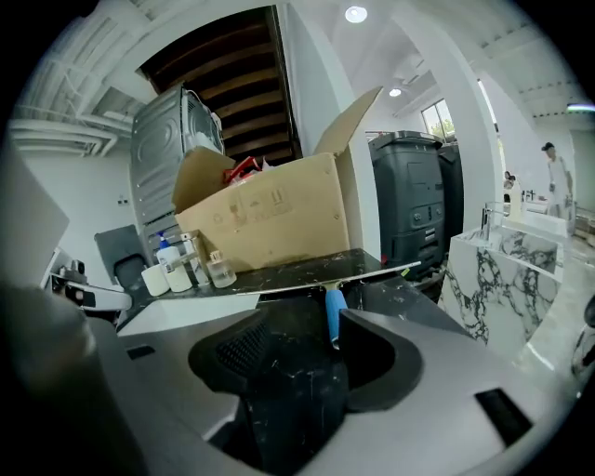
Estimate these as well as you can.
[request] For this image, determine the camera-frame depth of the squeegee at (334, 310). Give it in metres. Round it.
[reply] approx. 0.17 metres
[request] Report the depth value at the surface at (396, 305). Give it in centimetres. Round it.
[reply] approx. 18 centimetres
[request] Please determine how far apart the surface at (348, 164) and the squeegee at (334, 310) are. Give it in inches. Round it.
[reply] approx. 25 inches
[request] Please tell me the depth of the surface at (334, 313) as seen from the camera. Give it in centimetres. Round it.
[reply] approx. 17 centimetres
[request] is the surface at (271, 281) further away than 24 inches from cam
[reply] no
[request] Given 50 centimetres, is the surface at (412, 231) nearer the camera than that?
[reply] no
